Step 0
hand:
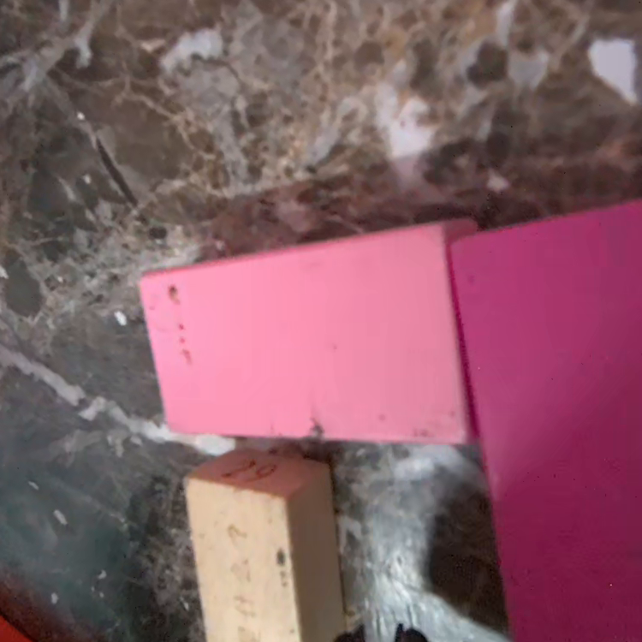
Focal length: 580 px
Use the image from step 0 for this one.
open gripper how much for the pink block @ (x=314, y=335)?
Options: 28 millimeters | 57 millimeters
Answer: 28 millimeters
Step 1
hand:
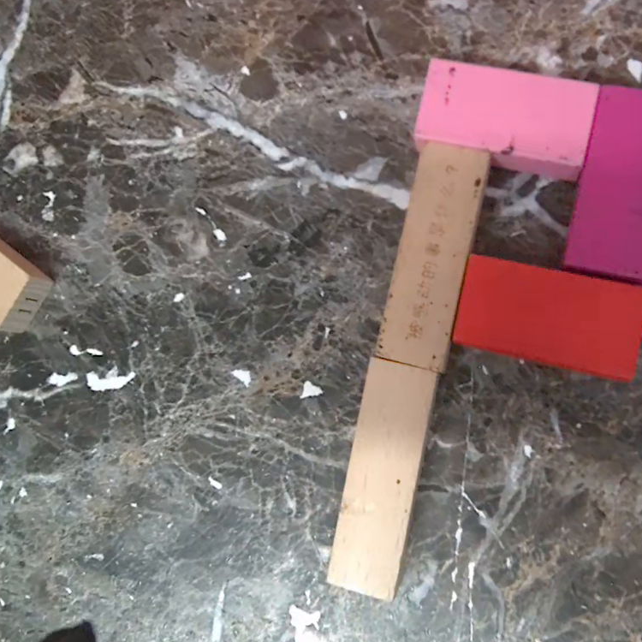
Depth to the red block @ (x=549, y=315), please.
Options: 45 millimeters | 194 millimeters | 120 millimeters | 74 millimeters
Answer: 194 millimeters
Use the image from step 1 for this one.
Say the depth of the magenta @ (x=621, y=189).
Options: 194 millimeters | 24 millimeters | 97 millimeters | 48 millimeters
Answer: 194 millimeters
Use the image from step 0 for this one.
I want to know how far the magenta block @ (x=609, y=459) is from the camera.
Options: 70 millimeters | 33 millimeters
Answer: 70 millimeters
